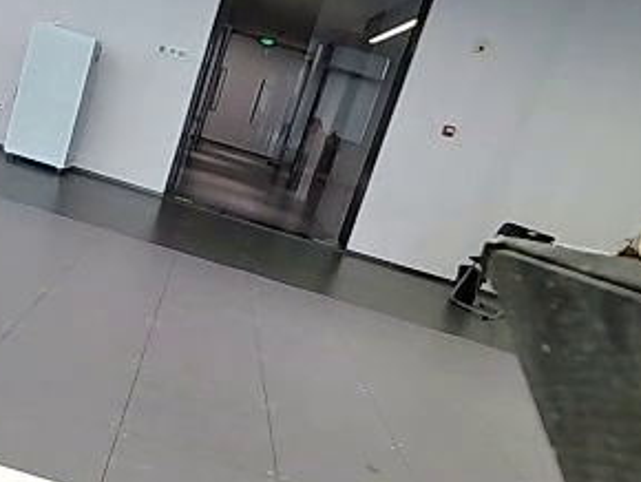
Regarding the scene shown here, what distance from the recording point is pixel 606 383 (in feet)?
0.25

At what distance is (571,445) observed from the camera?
0.276 ft

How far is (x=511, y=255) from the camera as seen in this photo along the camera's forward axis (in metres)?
0.09

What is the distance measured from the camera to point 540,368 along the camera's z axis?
9.0 cm
